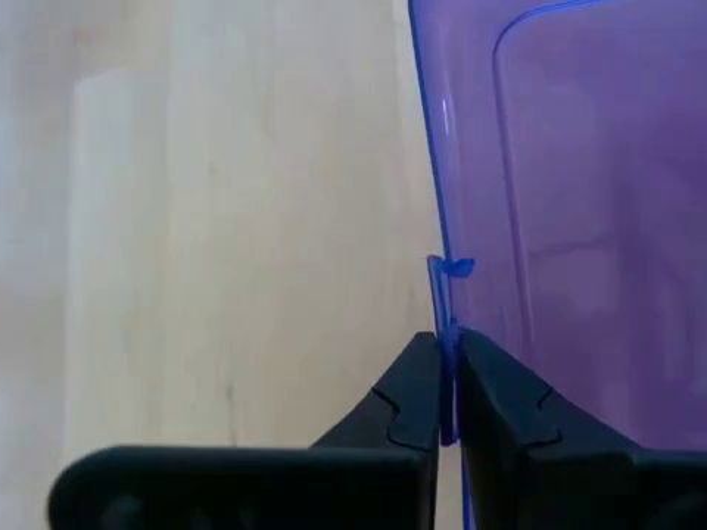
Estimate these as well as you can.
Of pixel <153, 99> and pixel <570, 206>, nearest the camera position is pixel <570, 206>.
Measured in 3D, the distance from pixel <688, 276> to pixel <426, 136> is 8.3 centimetres.
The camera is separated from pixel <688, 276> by 11.5 centimetres.
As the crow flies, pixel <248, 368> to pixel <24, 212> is 12.4 centimetres.
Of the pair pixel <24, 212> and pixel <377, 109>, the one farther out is pixel <24, 212>.
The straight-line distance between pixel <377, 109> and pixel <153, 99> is 9.1 centimetres.
